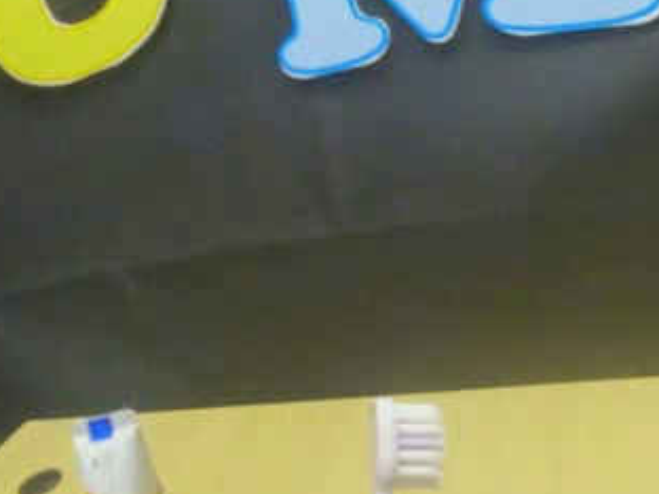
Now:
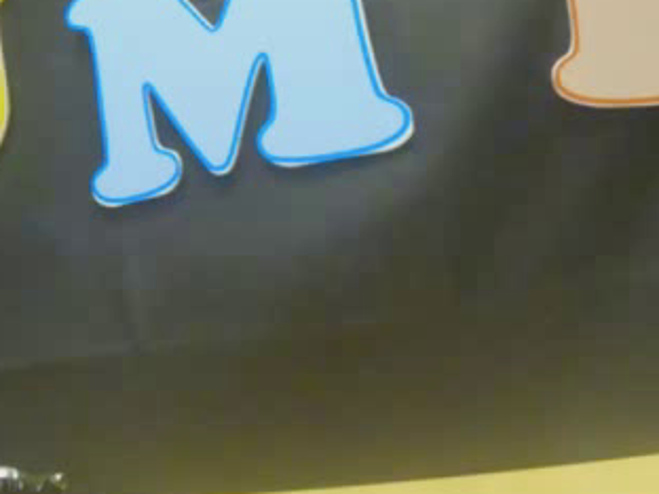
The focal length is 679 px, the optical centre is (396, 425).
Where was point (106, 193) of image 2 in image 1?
[297, 64]
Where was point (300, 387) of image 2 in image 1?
[532, 275]
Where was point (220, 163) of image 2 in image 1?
[438, 30]
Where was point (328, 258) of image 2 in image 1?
[569, 136]
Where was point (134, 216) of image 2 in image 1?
[331, 89]
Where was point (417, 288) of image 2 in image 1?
out of view
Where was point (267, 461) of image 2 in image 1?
[487, 356]
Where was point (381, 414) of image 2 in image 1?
[620, 307]
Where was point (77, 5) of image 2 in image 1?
out of view
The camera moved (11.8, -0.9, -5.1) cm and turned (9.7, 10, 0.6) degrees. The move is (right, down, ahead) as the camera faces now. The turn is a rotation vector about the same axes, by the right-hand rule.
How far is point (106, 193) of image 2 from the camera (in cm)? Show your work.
Match in image 1: (297, 64)
Lens distortion: too large to triangulate
Depth by eye ≈ 67.0 cm
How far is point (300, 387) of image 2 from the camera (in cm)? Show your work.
Match in image 1: (532, 275)
Lens distortion: too large to triangulate
Depth by eye ≈ 71.1 cm
